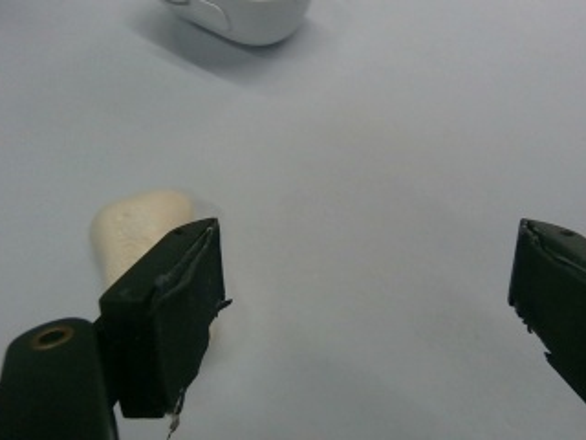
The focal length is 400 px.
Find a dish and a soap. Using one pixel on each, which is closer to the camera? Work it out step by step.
Dish: pixel (244, 19), depth: about 26.1 cm
Soap: pixel (138, 226), depth: about 18.9 cm
Compare the depths: 18.9 < 26.1
Closer: soap
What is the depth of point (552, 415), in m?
0.179
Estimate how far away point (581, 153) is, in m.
0.255
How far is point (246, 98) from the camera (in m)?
0.276
